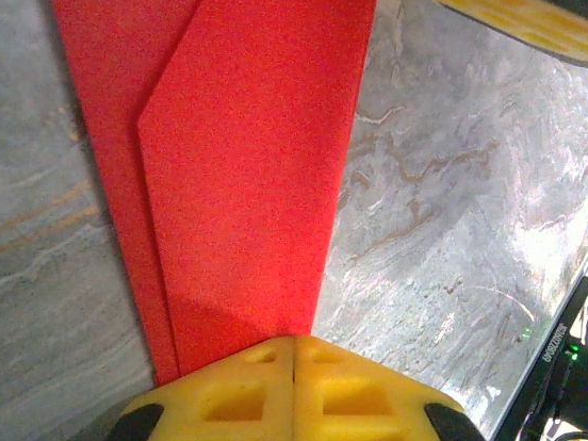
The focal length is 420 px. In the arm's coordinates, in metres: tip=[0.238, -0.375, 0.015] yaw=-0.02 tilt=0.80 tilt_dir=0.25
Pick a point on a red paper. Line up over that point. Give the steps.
Red paper: pixel (247, 118)
Going straight down, the gripper lands at: (281, 356)
Gap right in the picture ≈ -0.012 m
Gap up in the picture ≈ 0.054 m
Picture right, in the arm's axes = (cos(yaw), sin(yaw)) = (cos(-0.02), sin(-0.02)) = (1.000, -0.020)
Picture up, in the arm's axes = (-sin(yaw), cos(yaw)) = (0.020, 1.000)
Move = gap right × picture right + gap up × picture up = -0.012 × (1.000, -0.020) + 0.054 × (0.020, 1.000) = (-0.011, 0.054) m
Goal = tip + move = (0.238, -0.375) + (-0.011, 0.054) = (0.227, -0.321) m
Distance to move = √((-0.011)² + 0.054²) = 0.055 m
Lined up to begin with (within 0.02 m)? 0.055 ≥ 0.02, so no
